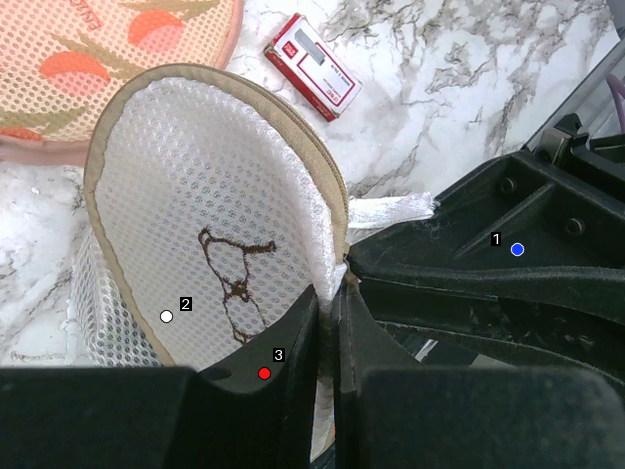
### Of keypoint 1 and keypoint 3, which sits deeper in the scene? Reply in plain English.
Comparing keypoint 3 and keypoint 1, the more distant object is keypoint 1.

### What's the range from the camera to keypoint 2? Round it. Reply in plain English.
Keypoint 2 appears at a camera distance of 20 cm.

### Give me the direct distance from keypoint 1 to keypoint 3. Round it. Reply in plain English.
In the real scene, keypoint 1 and keypoint 3 are separated by 11 cm, point to point.

